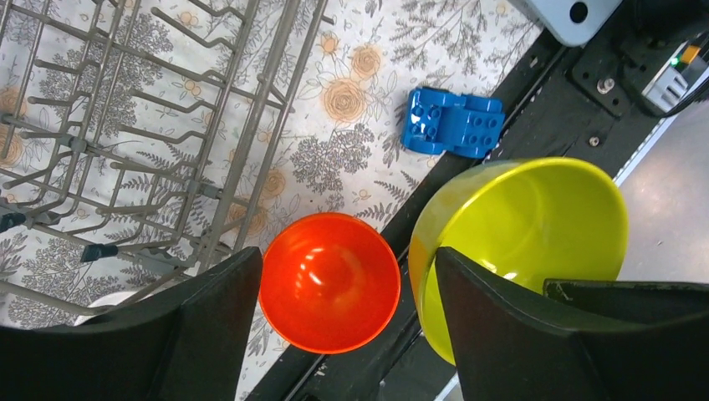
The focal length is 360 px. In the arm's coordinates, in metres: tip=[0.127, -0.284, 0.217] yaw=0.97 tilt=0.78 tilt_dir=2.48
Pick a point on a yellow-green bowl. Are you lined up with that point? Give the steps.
Yellow-green bowl: pixel (530, 215)
Going straight down, the gripper lands at: (343, 212)
Gap right in the picture ~ 0.104 m
Gap up in the picture ~ 0.008 m
Picture right, in the arm's axes = (cos(yaw), sin(yaw)) = (cos(0.97), sin(0.97)) = (0.565, 0.825)
Picture up, in the arm's axes = (-sin(yaw), cos(yaw)) = (-0.825, 0.565)
Move = gap right * picture right + gap up * picture up = 0.104 * (0.565, 0.825) + 0.008 * (-0.825, 0.565) = (0.052, 0.090) m
Target = tip + move = (0.127, -0.284) + (0.052, 0.090) = (0.179, -0.194) m
Distance to move = sqrt(0.052**2 + 0.090**2) = 0.104 m
Lined up (within 0.02 m)? 0.104 >= 0.02, so no
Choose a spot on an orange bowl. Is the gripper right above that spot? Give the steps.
Orange bowl: pixel (331, 280)
Going straight down, the gripper lands at: (343, 212)
Gap right in the picture ~ -0.009 m
Gap up in the picture ~ -0.062 m
Picture right, in the arm's axes = (cos(yaw), sin(yaw)) = (cos(0.97), sin(0.97)) = (0.565, 0.825)
Picture up, in the arm's axes = (-sin(yaw), cos(yaw)) = (-0.825, 0.565)
Move = gap right * picture right + gap up * picture up = -0.009 * (0.565, 0.825) + (-0.062) * (-0.825, 0.565) = (0.046, -0.042) m
Target = tip + move = (0.127, -0.284) + (0.046, -0.042) = (0.173, -0.326) m
Distance to move = sqrt(0.046**2 + (-0.042)**2) = 0.062 m
Lined up (within 0.02 m)? 0.062 >= 0.02, so no
